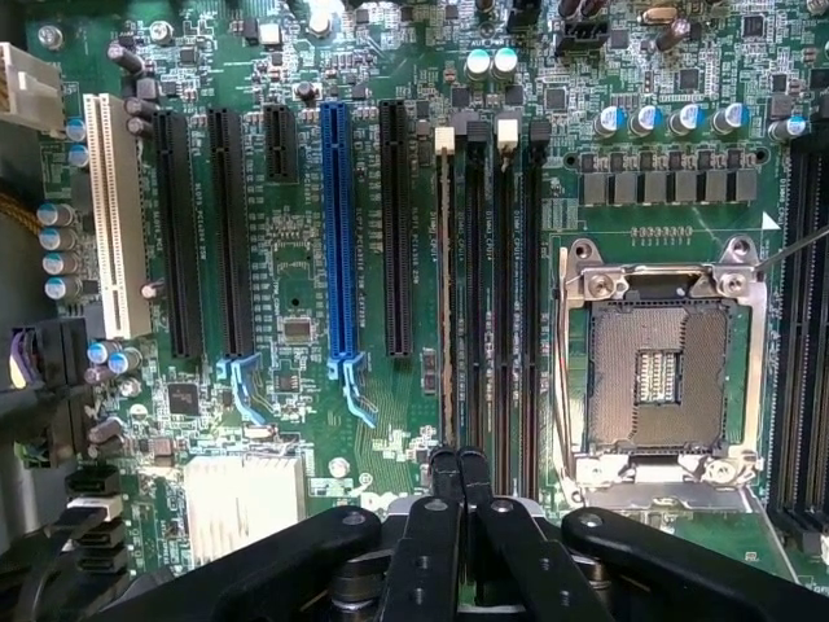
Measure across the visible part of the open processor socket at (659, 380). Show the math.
Physical span ~ 8.6 cm
Endpoints: (658, 501), (661, 265)
Span in pixels = sqrt((661 - 658)**2 + (501 - 265)**2) = 236 px
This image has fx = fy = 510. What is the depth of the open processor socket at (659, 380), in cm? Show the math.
Depth = focal length * physical span / span in pixels = 510 * 8.6 / 236 = 18.6 cm
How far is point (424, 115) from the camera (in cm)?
18.2
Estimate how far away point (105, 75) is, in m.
0.186
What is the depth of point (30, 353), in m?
0.169
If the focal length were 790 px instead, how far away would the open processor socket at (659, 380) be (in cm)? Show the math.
Depth = focal length * physical span / span in pixels = 790 * 8.6 / 236 = 28.8 cm
